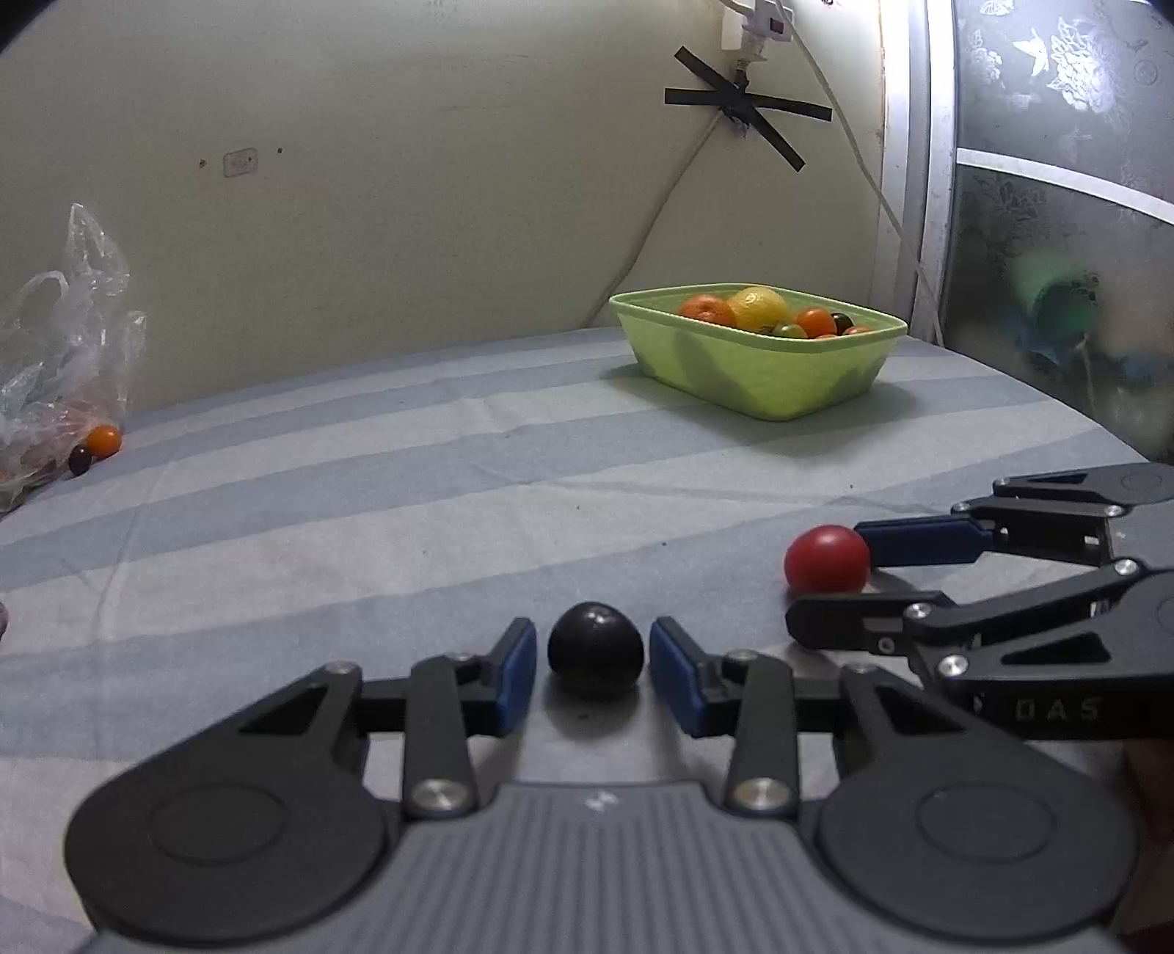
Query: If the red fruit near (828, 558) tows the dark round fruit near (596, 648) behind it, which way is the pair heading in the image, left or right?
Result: Right
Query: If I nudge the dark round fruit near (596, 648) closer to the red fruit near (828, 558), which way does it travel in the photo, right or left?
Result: Right
